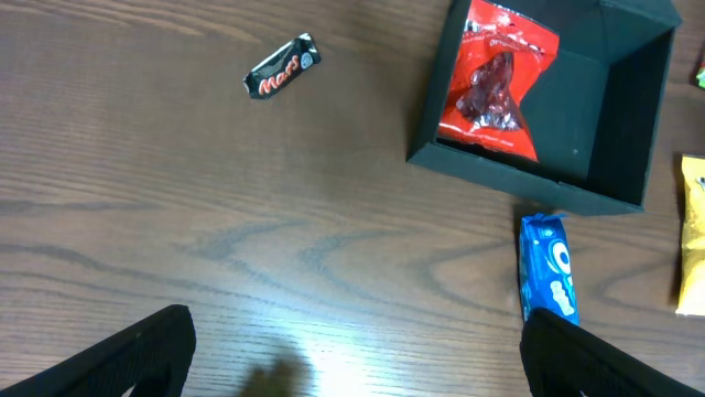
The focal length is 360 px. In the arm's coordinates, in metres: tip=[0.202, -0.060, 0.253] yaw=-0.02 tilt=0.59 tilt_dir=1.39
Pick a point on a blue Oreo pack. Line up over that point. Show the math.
Blue Oreo pack: pixel (544, 263)
Spot straight below the gripper: (325, 264)
Error right in the image ≈ 0.204 m
Error up in the image ≈ 0.004 m
Image right, in the arm's axes = (cos(yaw), sin(yaw)) = (cos(-0.02), sin(-0.02)) = (1.000, -0.020)
Image up, in the arm's axes = (-sin(yaw), cos(yaw)) = (0.020, 1.000)
Move = error right × image right + error up × image up = 0.204 × (1.000, -0.020) + 0.004 × (0.020, 1.000) = (0.204, 0.000) m
New position = tip + move = (0.202, -0.060) + (0.204, 0.000) = (0.406, -0.060) m
Distance to move = √(0.204² + 0.000²) = 0.204 m
Lined up before the move (within 0.02 m)? 0.204 ≥ 0.02, so no
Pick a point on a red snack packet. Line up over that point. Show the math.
Red snack packet: pixel (508, 51)
Spot straight below the gripper: (325, 264)
Error right in the image ≈ 0.169 m
Error up in the image ≈ 0.205 m
Image right, in the arm's axes = (cos(yaw), sin(yaw)) = (cos(-0.02), sin(-0.02)) = (1.000, -0.020)
Image up, in the arm's axes = (-sin(yaw), cos(yaw)) = (0.020, 1.000)
Move = error right × image right + error up × image up = 0.169 × (1.000, -0.020) + 0.205 × (0.020, 1.000) = (0.173, 0.202) m
New position = tip + move = (0.202, -0.060) + (0.173, 0.202) = (0.375, 0.142) m
Distance to move = √(0.173² + 0.202²) = 0.266 m
Lined up before the move (within 0.02 m)? 0.266 ≥ 0.02, so no
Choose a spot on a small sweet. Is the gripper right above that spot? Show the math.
Small sweet: pixel (297, 55)
Spot straight below the gripper: (325, 264)
Error right in the image ≈ -0.033 m
Error up in the image ≈ 0.203 m
Image right, in the arm's axes = (cos(yaw), sin(yaw)) = (cos(-0.02), sin(-0.02)) = (1.000, -0.020)
Image up, in the arm's axes = (-sin(yaw), cos(yaw)) = (0.020, 1.000)
Move = error right × image right + error up × image up = -0.033 × (1.000, -0.020) + 0.203 × (0.020, 1.000) = (-0.029, 0.204) m
New position = tip + move = (0.202, -0.060) + (-0.029, 0.204) = (0.173, 0.144) m
Distance to move = √((-0.029)² + 0.204²) = 0.206 m
Lined up (within 0.02 m)? 0.206 ≥ 0.02, so no
